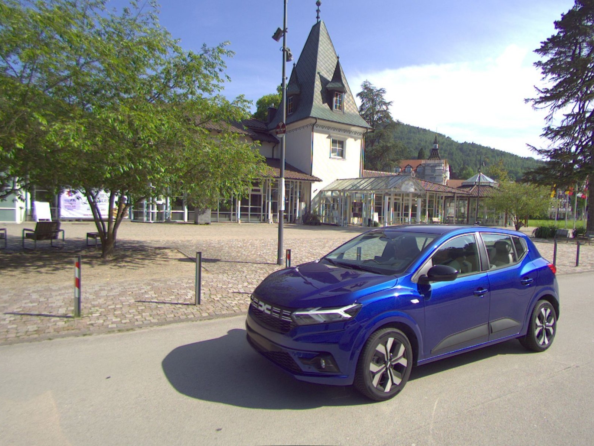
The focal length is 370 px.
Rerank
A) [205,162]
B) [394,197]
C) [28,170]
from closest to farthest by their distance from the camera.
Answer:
1. [28,170]
2. [205,162]
3. [394,197]

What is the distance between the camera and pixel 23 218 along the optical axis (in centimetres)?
1920

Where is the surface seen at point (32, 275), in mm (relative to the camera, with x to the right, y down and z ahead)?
(-5341, 1016, 7447)

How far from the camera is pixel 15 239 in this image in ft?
38.9

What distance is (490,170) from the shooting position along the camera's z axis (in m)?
55.1

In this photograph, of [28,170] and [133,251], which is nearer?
[28,170]

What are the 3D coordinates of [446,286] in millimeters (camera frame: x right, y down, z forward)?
(1490, 611, 3626)

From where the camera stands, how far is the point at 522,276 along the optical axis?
4.25m

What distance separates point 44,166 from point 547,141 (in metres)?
31.0

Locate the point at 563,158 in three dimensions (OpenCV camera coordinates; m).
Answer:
(20.62, -4.75, 28.08)

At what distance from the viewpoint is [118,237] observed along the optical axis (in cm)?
1346

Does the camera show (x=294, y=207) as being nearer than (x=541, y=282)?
No

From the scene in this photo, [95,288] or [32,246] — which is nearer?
[95,288]

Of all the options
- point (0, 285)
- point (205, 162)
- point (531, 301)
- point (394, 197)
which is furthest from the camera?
point (394, 197)

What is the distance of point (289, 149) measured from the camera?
3128 centimetres

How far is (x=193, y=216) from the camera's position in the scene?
22900 mm

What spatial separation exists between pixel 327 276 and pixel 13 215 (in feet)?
65.3

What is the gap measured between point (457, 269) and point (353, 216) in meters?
28.2

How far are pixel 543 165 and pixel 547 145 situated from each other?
2118mm

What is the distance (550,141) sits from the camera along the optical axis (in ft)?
87.7

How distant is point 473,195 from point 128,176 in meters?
42.9

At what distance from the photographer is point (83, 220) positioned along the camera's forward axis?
19.8 meters

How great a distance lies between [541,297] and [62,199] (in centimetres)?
2267
